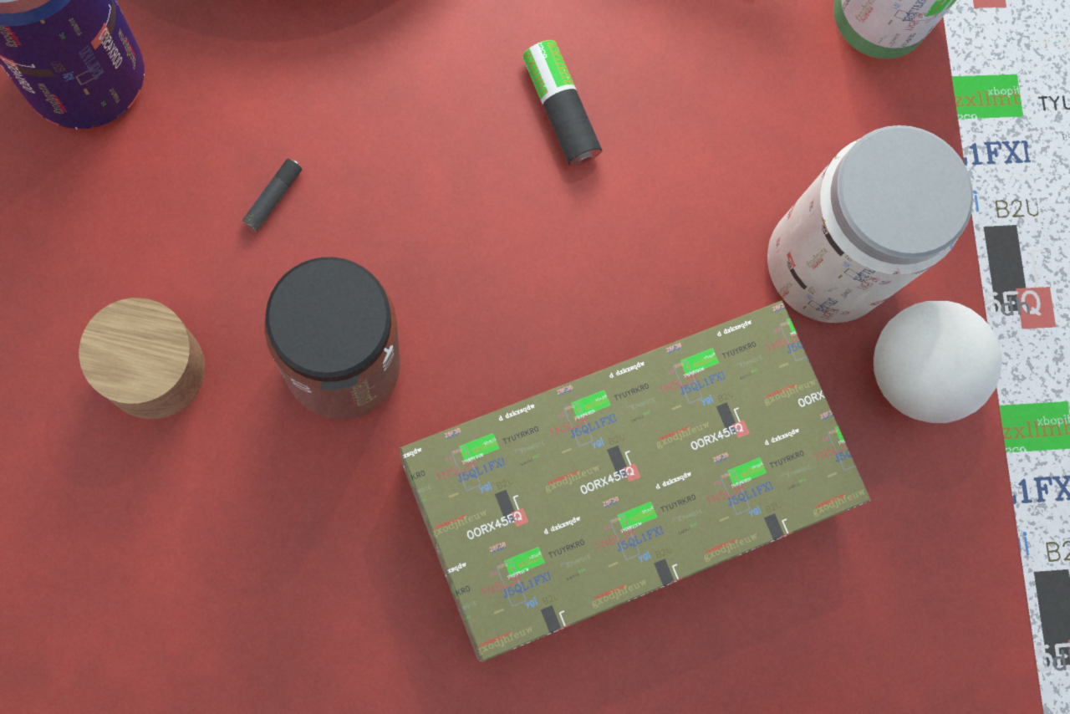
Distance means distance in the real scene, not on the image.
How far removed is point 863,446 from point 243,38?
0.422 metres

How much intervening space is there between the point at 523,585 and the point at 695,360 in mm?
145

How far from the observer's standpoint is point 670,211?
760mm

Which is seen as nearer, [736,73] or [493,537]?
[493,537]

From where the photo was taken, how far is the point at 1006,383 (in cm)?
141.9

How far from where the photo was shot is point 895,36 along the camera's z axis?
0.761 meters

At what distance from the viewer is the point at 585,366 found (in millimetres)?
737

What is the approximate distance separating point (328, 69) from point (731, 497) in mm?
335

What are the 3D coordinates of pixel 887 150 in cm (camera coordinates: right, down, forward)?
(17.0, -9.9, 63.8)

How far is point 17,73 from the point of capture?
2.193 ft

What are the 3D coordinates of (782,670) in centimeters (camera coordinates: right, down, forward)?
(13.3, 16.9, 71.1)

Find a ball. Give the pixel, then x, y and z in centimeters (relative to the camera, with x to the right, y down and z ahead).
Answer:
[937, 361], at (20.9, 0.2, 68.7)

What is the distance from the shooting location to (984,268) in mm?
1444

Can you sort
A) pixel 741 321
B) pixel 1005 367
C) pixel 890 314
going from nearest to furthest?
pixel 741 321 → pixel 890 314 → pixel 1005 367

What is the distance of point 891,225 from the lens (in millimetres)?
630

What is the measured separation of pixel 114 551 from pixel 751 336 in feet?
1.155

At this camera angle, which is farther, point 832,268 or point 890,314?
point 890,314

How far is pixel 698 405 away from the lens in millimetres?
675
